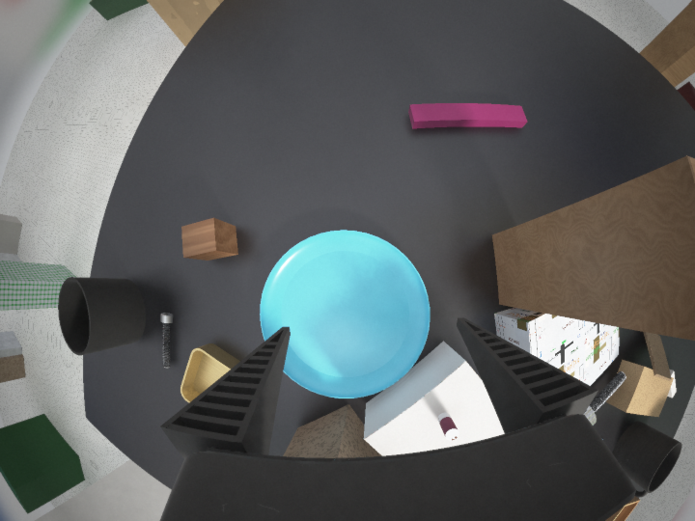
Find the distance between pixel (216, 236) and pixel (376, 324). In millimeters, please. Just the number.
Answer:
170
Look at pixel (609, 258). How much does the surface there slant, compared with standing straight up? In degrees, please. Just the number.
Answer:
0
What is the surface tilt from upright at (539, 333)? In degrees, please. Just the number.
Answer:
71
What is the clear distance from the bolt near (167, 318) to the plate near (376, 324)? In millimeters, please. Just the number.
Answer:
121
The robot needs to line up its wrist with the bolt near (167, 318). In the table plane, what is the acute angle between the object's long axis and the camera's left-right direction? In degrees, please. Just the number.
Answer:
83
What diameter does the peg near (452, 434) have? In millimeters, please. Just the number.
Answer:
10
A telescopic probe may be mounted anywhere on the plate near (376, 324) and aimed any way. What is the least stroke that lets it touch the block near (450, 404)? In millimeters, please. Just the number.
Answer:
5
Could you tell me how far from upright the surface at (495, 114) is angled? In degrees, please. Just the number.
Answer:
90
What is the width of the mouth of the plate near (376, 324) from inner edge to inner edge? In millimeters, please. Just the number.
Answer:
156
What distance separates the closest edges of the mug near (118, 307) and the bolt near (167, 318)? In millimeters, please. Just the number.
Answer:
38
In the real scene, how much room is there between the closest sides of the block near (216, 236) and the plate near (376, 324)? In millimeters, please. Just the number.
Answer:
48
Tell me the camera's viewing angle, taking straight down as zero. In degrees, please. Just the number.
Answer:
6
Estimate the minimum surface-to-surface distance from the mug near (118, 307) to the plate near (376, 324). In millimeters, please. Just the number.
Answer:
176
